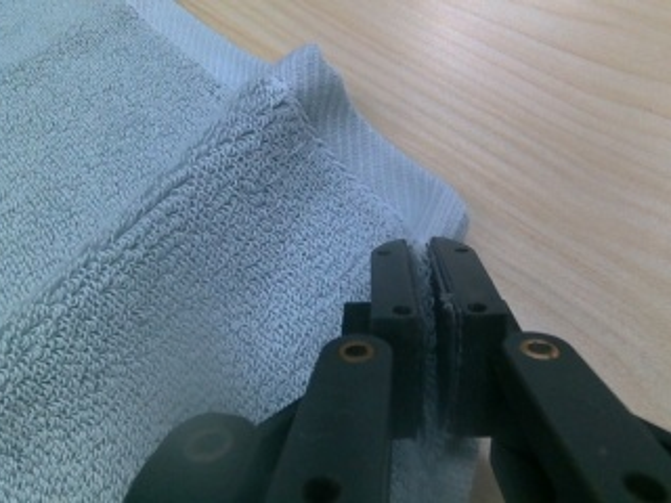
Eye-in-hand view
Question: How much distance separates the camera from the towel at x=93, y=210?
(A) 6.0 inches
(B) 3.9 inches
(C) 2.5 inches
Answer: A

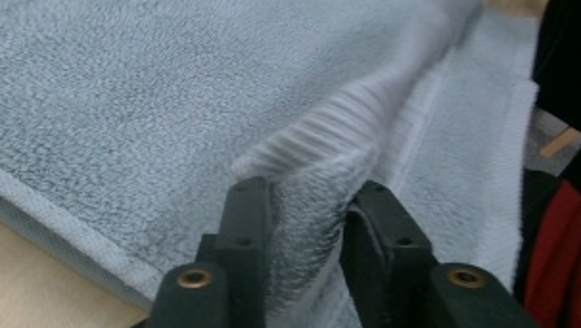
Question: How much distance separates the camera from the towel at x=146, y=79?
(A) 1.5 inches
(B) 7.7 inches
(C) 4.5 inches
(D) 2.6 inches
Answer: B

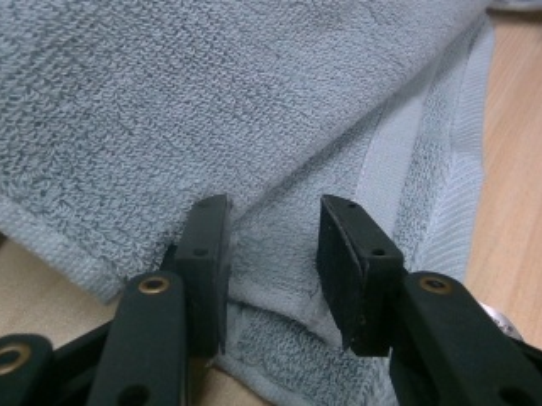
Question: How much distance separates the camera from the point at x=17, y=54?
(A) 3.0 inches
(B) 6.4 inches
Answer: A

